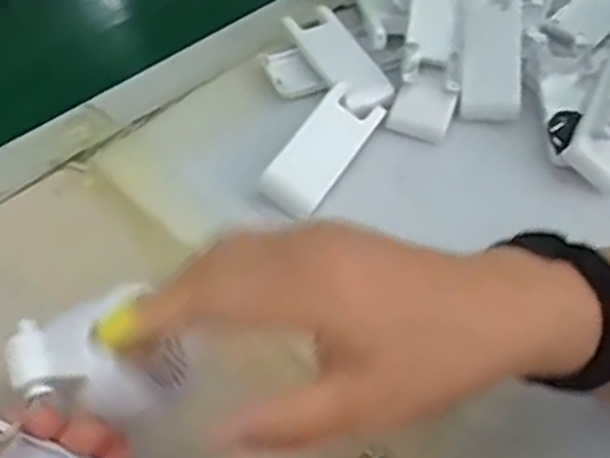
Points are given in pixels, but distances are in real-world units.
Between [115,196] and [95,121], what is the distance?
0.07 metres

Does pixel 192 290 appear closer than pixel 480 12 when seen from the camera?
Yes

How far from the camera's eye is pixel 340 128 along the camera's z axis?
49.8cm

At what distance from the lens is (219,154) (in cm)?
49.7

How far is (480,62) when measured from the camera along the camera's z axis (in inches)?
20.73

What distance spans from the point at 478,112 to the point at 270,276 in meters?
0.29

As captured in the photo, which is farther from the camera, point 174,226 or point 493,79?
point 493,79

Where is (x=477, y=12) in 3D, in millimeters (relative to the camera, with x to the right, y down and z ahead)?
(119, -150, 544)

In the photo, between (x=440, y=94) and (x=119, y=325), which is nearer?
(x=119, y=325)

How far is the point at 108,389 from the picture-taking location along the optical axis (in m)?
0.31

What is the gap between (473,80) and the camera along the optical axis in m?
0.52

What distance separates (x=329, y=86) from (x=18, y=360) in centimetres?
30.2

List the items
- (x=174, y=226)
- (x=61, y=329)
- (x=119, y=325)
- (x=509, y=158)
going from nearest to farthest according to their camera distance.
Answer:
(x=119, y=325)
(x=61, y=329)
(x=174, y=226)
(x=509, y=158)

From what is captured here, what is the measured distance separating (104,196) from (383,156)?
18.3cm

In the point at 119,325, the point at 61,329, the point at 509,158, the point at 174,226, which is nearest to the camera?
the point at 119,325

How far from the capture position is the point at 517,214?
0.51 meters

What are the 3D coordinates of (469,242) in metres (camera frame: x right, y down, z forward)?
(0.107, 0.009, 0.514)

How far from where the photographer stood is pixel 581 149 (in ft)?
1.61

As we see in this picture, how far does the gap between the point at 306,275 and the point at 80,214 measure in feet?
0.79

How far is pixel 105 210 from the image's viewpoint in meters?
0.47

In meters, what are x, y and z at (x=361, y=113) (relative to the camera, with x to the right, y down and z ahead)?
(0.036, -0.075, 0.510)

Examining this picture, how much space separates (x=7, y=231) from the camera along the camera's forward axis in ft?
1.52

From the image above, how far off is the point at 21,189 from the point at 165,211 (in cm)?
9.5
